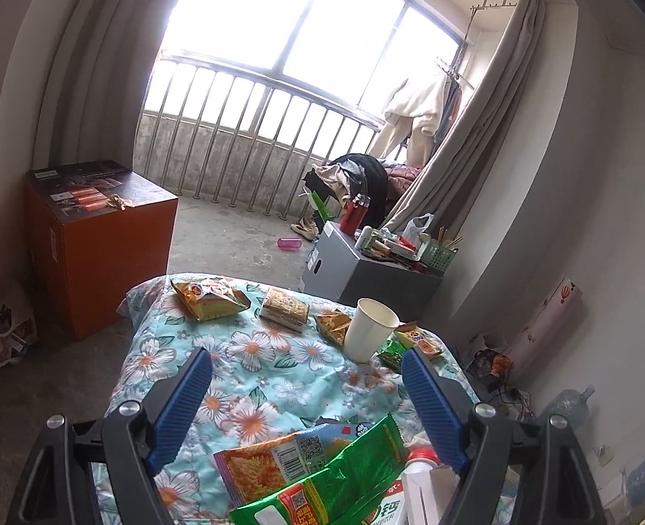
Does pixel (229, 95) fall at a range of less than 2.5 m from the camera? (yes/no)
Yes
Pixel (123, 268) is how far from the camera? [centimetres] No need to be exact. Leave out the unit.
74
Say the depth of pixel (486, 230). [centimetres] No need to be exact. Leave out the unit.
128
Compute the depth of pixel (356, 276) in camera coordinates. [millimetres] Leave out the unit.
1112
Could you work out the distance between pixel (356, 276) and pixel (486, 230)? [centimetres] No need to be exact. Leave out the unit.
76
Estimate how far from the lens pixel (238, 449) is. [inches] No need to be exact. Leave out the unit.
8
